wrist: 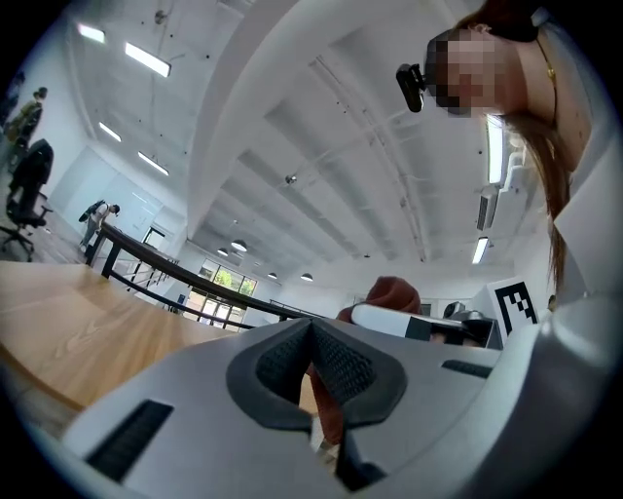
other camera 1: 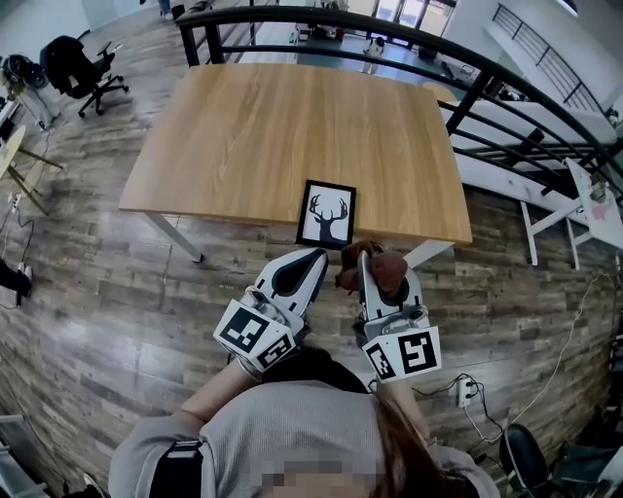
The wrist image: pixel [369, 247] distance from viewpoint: 5.21 m
